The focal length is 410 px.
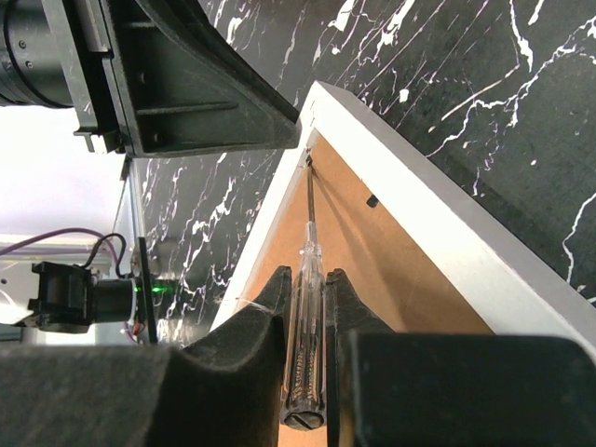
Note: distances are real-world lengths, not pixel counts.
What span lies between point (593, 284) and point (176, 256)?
17.42 inches

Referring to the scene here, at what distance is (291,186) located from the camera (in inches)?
8.85

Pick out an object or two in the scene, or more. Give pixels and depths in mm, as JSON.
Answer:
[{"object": "screwdriver", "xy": [304, 326], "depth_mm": 116}]

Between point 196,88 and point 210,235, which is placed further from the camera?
point 210,235

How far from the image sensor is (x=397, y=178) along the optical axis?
151mm

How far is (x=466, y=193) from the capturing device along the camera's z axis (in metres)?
0.15

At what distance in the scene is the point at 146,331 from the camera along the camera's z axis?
1.904 ft

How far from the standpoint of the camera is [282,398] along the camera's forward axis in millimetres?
98

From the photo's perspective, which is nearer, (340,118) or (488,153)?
(488,153)

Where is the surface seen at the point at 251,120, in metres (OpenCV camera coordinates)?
(-0.023, -0.053, 0.211)

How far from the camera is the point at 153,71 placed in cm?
20.4

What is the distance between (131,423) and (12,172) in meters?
0.86

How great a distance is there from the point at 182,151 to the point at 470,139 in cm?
14.2

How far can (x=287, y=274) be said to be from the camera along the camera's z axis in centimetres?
13.4

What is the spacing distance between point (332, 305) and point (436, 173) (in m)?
0.08

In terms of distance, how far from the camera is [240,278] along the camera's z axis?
0.874 feet

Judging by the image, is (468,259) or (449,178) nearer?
(468,259)

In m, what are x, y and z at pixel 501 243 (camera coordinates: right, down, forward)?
(0.064, 0.006, 0.122)
